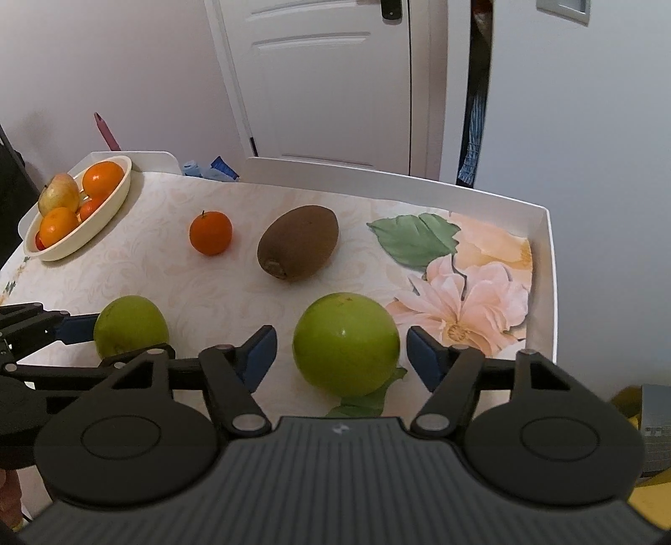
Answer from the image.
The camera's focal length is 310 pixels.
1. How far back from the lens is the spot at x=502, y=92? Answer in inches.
about 8.0 inches
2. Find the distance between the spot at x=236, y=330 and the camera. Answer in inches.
about 7.6 inches
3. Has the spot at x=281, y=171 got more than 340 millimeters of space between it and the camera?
no
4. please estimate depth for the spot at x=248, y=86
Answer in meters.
about 1.157 meters
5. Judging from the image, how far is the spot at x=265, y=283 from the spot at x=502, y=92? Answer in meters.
about 0.242 meters
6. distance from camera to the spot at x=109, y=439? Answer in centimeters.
about 4.0 centimeters
